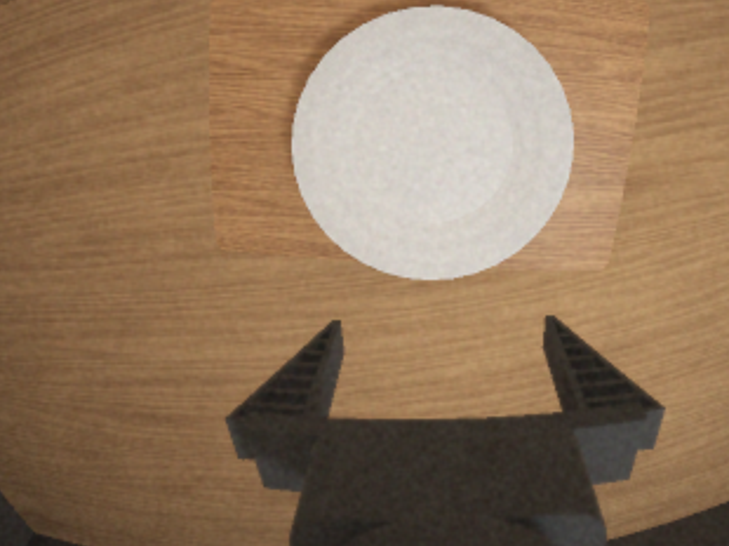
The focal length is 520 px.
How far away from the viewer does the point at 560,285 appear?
473 mm

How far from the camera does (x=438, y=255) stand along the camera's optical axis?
452mm

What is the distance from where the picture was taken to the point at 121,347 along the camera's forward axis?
22.04 inches

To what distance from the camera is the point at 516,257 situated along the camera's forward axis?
46.2cm

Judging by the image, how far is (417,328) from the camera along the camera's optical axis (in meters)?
0.506

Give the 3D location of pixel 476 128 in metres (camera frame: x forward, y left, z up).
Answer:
(0.404, -0.092, 0.118)

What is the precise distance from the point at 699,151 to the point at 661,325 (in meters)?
0.195

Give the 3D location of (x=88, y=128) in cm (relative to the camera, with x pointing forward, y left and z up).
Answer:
(43.9, 27.2, 12.4)

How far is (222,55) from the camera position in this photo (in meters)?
0.396

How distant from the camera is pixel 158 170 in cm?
45.2

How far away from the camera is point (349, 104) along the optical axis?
400mm
